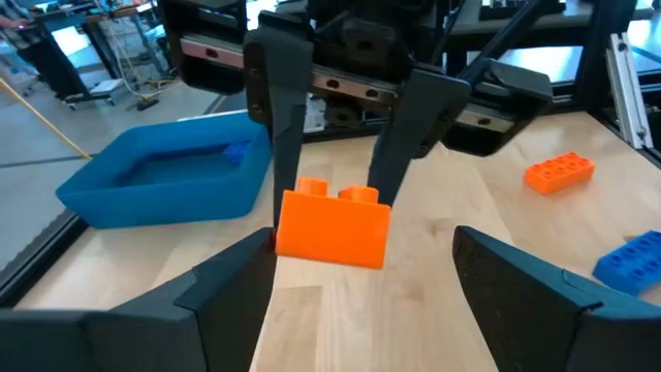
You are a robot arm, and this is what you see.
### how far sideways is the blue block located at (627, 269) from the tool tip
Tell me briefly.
22.2 cm right, roughly.

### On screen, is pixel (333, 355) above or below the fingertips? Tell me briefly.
In the shot, pixel (333, 355) is below the fingertips.

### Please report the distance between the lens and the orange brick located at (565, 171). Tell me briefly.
I'd say 36.2 cm.

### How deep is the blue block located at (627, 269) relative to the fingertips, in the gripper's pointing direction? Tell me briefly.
About 12.9 cm, forward only.

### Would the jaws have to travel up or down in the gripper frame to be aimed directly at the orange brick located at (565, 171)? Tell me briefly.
You'd move down.

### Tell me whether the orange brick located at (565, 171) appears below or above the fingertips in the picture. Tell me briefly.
In the picture, the orange brick located at (565, 171) is above the fingertips.

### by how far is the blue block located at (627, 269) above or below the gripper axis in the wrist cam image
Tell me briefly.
Go 9.3 cm down.

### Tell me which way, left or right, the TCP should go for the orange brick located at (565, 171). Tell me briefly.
Right, I think.

